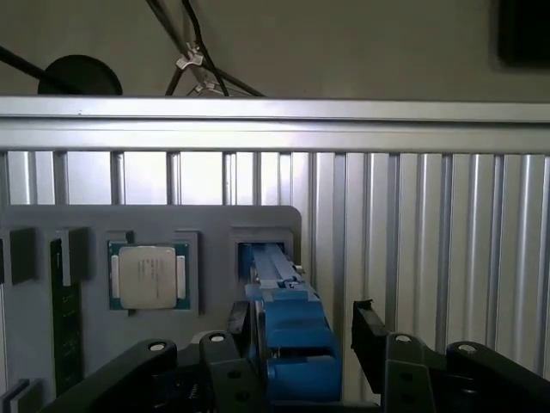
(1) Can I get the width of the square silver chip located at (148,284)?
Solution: I'd say 4.0cm.
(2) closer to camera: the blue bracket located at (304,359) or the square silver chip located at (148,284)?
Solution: The nearer one is the blue bracket.
